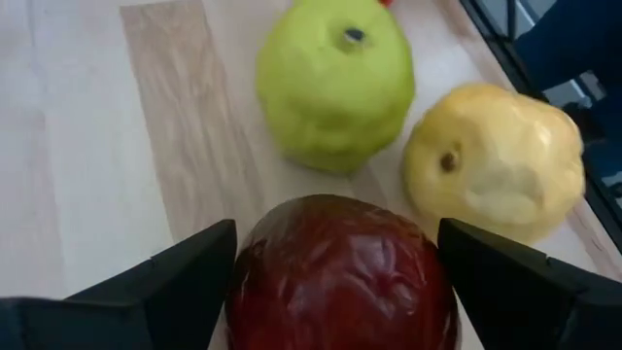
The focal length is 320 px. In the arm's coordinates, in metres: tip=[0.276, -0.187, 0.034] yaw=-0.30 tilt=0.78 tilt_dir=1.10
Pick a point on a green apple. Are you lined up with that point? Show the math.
Green apple: pixel (334, 83)
Spot straight below the gripper: (342, 232)
Offset right in the picture ≈ -0.004 m
Offset up in the picture ≈ 0.053 m
Picture right, in the arm's axes = (cos(yaw), sin(yaw)) = (cos(-0.30), sin(-0.30)) = (0.955, -0.296)
Picture up, in the arm's axes = (-sin(yaw), cos(yaw)) = (0.296, 0.955)
Move = offset right × picture right + offset up × picture up = -0.004 × (0.955, -0.296) + 0.053 × (0.296, 0.955) = (0.012, 0.052) m
Goal = tip + move = (0.276, -0.187) + (0.012, 0.052) = (0.288, -0.135) m
Distance to move = √(0.012² + 0.052²) = 0.053 m
Lined up (within 0.02 m)? 0.053 ≥ 0.02, so no
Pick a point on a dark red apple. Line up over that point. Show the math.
Dark red apple: pixel (339, 277)
Spot straight below the gripper: (342, 232)
Offset right in the picture ≈ -0.008 m
Offset up in the picture ≈ -0.018 m
Picture right, in the arm's axes = (cos(yaw), sin(yaw)) = (cos(-0.30), sin(-0.30)) = (0.955, -0.296)
Picture up, in the arm's axes = (-sin(yaw), cos(yaw)) = (0.296, 0.955)
Move = offset right × picture right + offset up × picture up = -0.008 × (0.955, -0.296) + (-0.018) × (0.296, 0.955) = (-0.013, -0.015) m
Goal = tip + move = (0.276, -0.187) + (-0.013, -0.015) = (0.263, -0.202) m
Distance to move = √((-0.013)² + (-0.015)²) = 0.01985 m
Lined up before moving (within 0.02 m)? 0.01985 < 0.02, so yes
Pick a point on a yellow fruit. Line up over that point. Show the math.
Yellow fruit: pixel (496, 159)
Spot straight below the gripper: (342, 232)
Offset right in the picture ≈ 0.058 m
Offset up in the picture ≈ 0.028 m
Picture right, in the arm's axes = (cos(yaw), sin(yaw)) = (cos(-0.30), sin(-0.30)) = (0.955, -0.296)
Picture up, in the arm's axes = (-sin(yaw), cos(yaw)) = (0.296, 0.955)
Move = offset right × picture right + offset up × picture up = 0.058 × (0.955, -0.296) + 0.028 × (0.296, 0.955) = (0.064, 0.010) m
Goal = tip + move = (0.276, -0.187) + (0.064, 0.010) = (0.340, -0.177) m
Distance to move = √(0.064² + 0.010²) = 0.065 m
Lined up before moving (within 0.02 m)? 0.065 ≥ 0.02, so no
